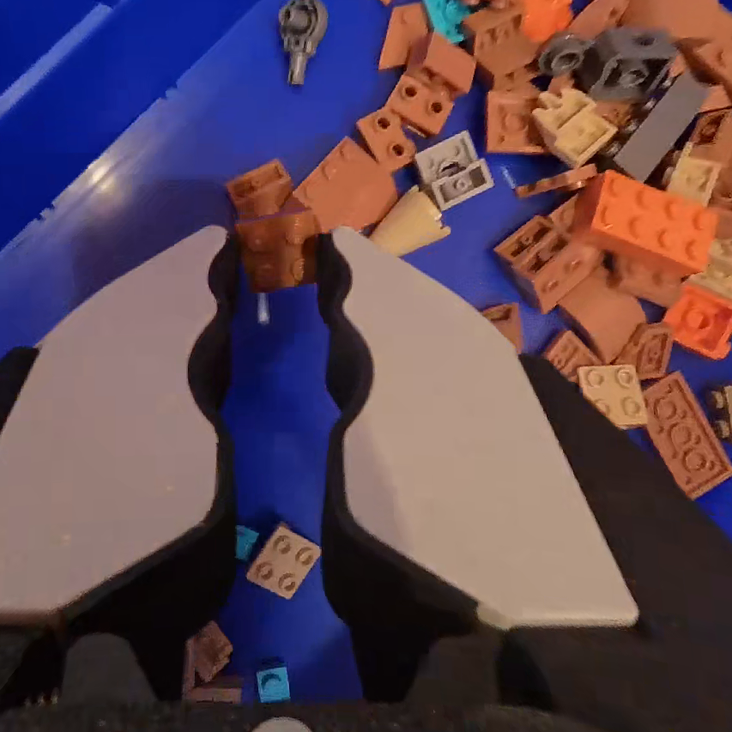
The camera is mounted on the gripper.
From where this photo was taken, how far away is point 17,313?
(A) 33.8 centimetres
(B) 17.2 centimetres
B

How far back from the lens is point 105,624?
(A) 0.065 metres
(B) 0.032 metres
A

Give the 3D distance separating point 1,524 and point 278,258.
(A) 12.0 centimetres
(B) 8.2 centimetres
B

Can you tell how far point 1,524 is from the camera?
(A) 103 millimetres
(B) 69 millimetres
B

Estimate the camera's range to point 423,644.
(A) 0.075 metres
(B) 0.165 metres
A

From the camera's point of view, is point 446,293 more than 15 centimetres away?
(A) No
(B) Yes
A

